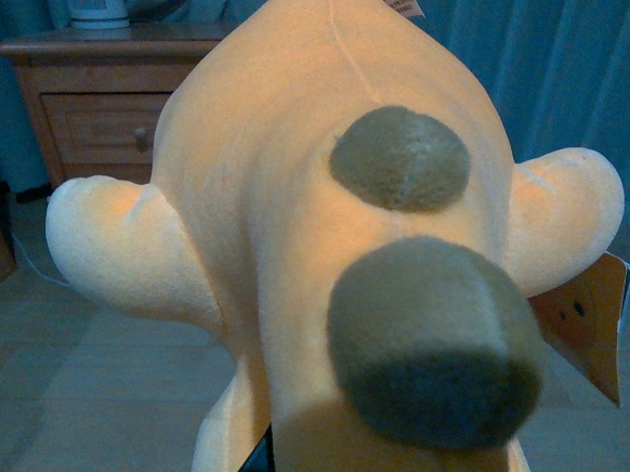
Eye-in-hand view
How far do you reckon the spot at [225, 201] is from the spot at [337, 95] (mm)? A rough figure will do.
Answer: around 32 mm
What distance separates the spot at [225, 201] from the camera (mm)? A rough figure will do.
Answer: around 93 mm
What depth would a depth sensor at the camera report for the spot at [119, 210] (mm)? A rough figure will do.
Answer: around 110 mm
the depth at the spot at [120, 0] (mm)? A rough figure will do.
Answer: around 955 mm
Which is at a greater distance from the camera, the spot at [28, 355] or the spot at [143, 287]?
Answer: the spot at [28, 355]
am i right that the spot at [337, 95] is further from camera than the spot at [46, 120]
Answer: no
Distance between the spot at [143, 287] and the spot at [120, 0] please
I need it in mm. A rough figure will do.
Answer: around 1075 mm
